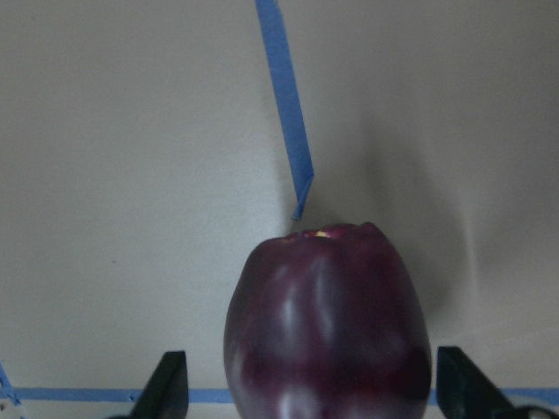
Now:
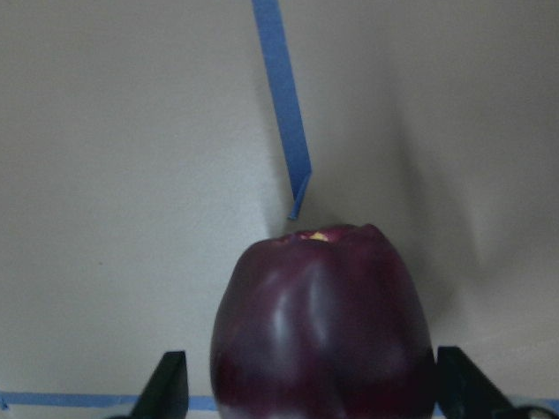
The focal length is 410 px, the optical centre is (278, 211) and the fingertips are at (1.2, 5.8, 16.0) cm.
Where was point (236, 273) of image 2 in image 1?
[247, 269]
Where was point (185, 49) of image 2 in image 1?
[195, 62]
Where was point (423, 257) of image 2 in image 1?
[418, 252]
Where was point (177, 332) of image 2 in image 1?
[187, 328]
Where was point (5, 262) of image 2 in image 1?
[20, 261]
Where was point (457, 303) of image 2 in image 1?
[450, 296]
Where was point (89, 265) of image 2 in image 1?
[103, 263]
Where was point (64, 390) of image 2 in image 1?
[77, 385]
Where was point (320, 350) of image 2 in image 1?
[327, 338]
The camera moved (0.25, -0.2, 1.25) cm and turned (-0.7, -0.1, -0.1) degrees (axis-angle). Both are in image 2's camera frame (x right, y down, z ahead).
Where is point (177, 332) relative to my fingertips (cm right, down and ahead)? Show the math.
Same point in image 1: (187, 328)
Lens distortion: small, but the shift is too small to rely on once the turn is undone
Depth by eye ≈ 21.4 cm
Right of the camera = (x - centre x) · depth / focal length = (177 - 278) · 21.4 / 410 = -5.3 cm
Down from the camera = (y - centre y) · depth / focal length = (332 - 211) · 21.4 / 410 = 6.3 cm
From the fingertips = (right, down, depth) - fingertips = (-5.3, 6.3, 21.4) - (1.2, 5.8, 16.0) = (-6.5, 0.5, 5.4) cm
Between the fingers? no
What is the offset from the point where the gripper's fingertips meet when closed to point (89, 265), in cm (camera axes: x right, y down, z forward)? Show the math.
Same point in image 1: (103, 263)
Lens distortion: small
Without the rotation = (103, 263) rotated by (0.7, 0.1, 0.1) degrees = (104, 258)
Parallax in x = 104 - 89 = 15 px
Pixels from centre = 104 - 278 = -174 px
Depth = (focal length · move right - pixels from centre · move ahead) / parallax = (410 · 0.25 - (-174) · 1.25) / 15 = (102.5 - (-217.5)) / 15 = 320 / 15 = 21.3 cm
Right of the camera = (x - centre x) · depth / focal length = (89 - 278) · 21.3 / 410 = -9.8 cm
Down from the camera = (y - centre y) · depth / focal length = (265 - 211) · 21.3 / 410 = 2.8 cm
From the fingertips = (right, down, depth) - fingertips = (-9.8, 2.8, 21.3) - (1.2, 5.8, 16.0) = (-11.0, -3.0, 5.3) cm
Between the fingers? no
